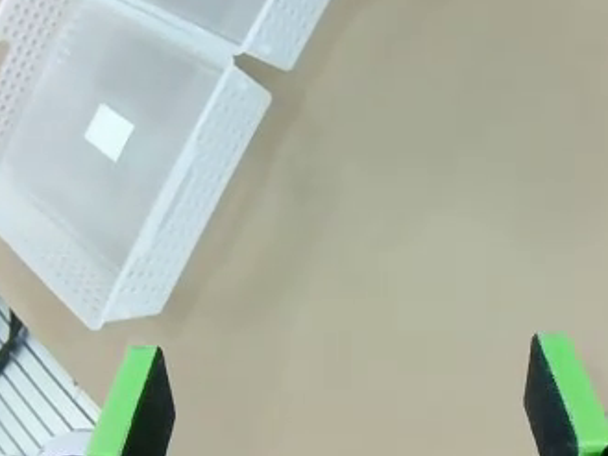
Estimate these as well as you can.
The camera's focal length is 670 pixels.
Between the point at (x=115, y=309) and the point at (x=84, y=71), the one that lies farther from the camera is the point at (x=84, y=71).
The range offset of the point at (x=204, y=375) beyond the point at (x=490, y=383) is 3.9 inches.
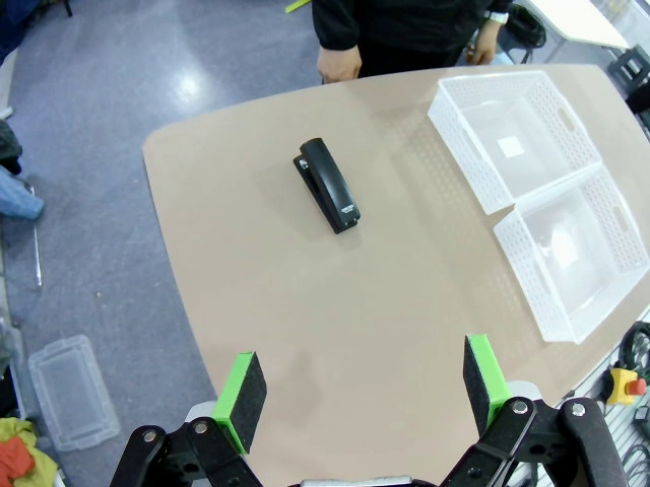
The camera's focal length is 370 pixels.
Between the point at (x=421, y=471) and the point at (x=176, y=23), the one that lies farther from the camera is the point at (x=176, y=23).
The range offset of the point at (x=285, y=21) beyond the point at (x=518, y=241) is 52.5 inches.
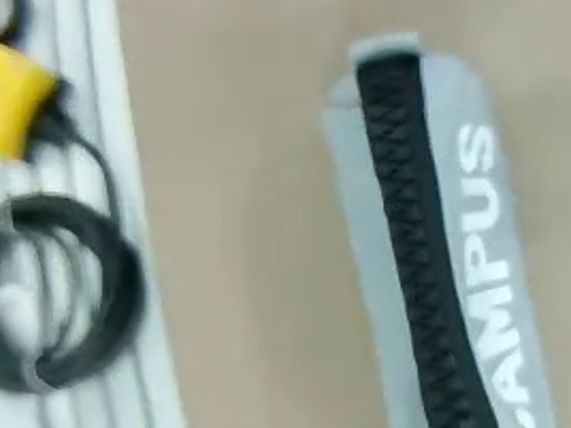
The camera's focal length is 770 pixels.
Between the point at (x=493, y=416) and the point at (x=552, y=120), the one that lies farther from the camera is the point at (x=552, y=120).
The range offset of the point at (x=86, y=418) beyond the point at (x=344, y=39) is 6.6 inches.
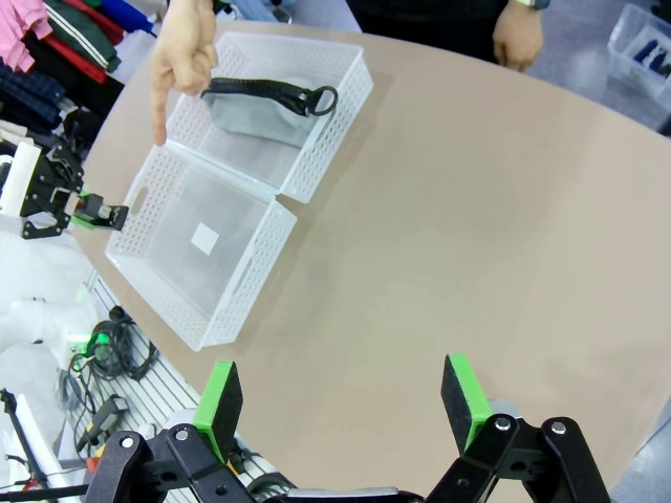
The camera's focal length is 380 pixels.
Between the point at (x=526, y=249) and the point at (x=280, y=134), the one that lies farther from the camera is the point at (x=280, y=134).
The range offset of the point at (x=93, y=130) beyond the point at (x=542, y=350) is 86.2 inches.
